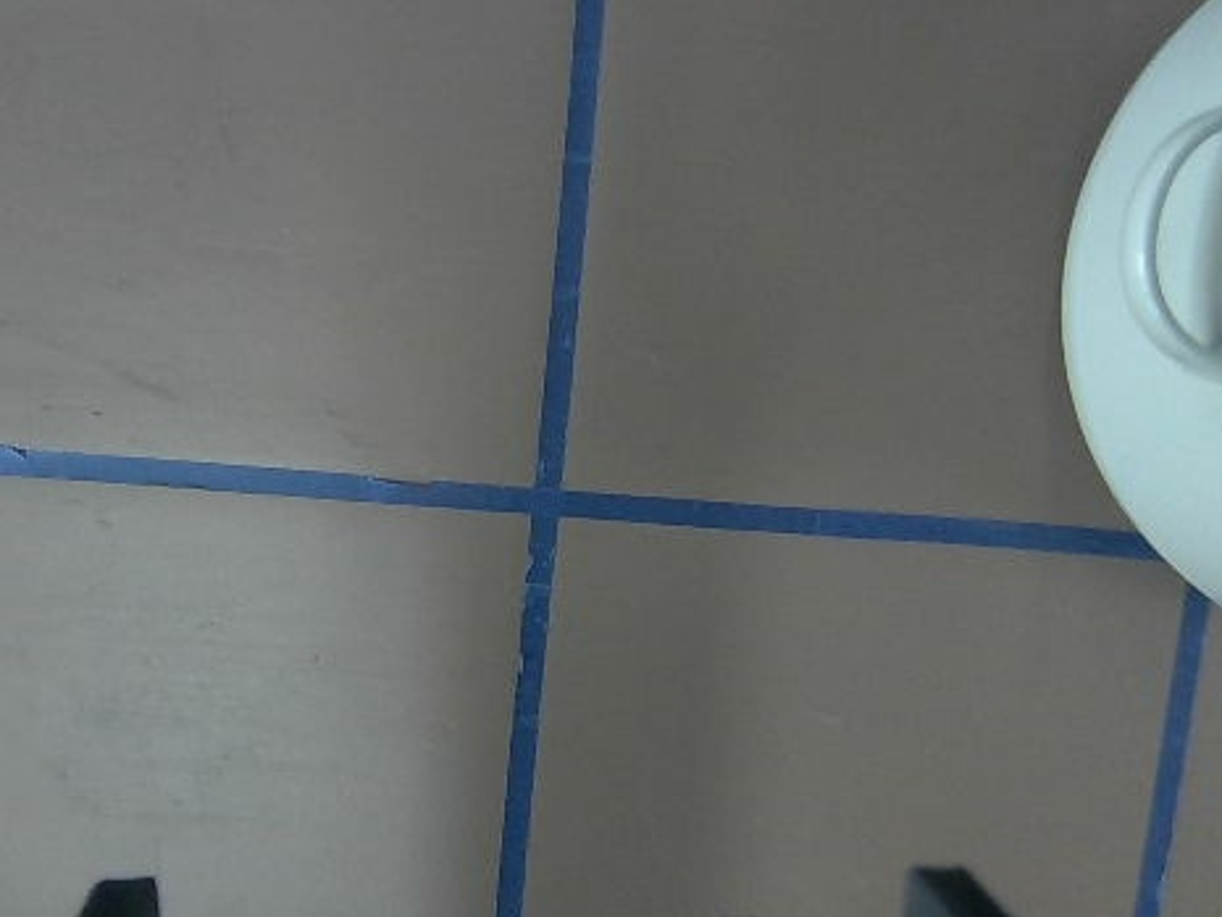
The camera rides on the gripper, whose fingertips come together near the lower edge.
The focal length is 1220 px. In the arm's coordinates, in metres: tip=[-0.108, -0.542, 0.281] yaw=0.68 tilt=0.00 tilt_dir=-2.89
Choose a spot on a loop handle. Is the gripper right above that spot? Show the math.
Loop handle: at (1199, 290)
Where the gripper would land: (465, 541)
Error right in the picture ≈ 0.191 m
Error up in the picture ≈ 0.086 m
Picture right, in the arm's axes = (cos(yaw), sin(yaw)) = (cos(0.68), sin(0.68)) = (0.778, 0.629)
Picture up, in the arm's axes = (-sin(yaw), cos(yaw)) = (-0.629, 0.778)
Move = error right × picture right + error up × picture up = 0.191 × (0.778, 0.629) + 0.086 × (-0.629, 0.778) = (0.095, 0.187) m
New position = tip + move = (-0.108, -0.542) + (0.095, 0.187) = (-0.013, -0.355) m
Length of the move = √(0.095² + 0.187²) = 0.210 m
Lined up (within 0.02 m)? 0.210 ≥ 0.02, so no
